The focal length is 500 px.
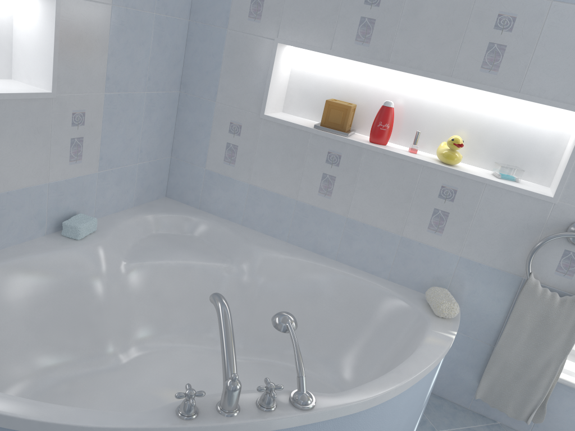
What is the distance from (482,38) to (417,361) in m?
1.20

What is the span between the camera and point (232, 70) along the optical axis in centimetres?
230

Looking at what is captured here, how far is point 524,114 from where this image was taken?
79.7 inches

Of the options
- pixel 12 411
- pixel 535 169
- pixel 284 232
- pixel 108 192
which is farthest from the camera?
pixel 284 232

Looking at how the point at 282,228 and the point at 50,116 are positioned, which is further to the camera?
the point at 282,228

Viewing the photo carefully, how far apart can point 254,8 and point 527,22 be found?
1104mm

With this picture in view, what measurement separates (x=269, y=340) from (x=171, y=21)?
149 cm

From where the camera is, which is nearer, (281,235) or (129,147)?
(129,147)

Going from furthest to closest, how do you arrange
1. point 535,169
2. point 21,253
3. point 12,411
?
point 535,169
point 21,253
point 12,411

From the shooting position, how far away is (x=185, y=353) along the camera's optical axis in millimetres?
2126

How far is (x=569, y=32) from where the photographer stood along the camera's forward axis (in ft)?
5.70

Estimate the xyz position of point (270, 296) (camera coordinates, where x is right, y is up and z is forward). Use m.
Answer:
(-0.07, -0.36, 2.21)

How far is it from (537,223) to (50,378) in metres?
1.91

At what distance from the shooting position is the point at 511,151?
2.08m

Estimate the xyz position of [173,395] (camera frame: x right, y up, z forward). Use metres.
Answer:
(-0.43, -0.68, 1.88)

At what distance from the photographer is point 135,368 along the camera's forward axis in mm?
1974

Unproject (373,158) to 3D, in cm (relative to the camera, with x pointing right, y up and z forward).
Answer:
(37, 24, 213)

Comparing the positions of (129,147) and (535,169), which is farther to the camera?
(129,147)

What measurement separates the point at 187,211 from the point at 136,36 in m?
0.85

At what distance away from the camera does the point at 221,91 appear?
7.69ft

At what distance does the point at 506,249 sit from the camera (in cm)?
199

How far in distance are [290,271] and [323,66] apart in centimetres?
96

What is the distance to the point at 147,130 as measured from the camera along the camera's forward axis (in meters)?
2.31
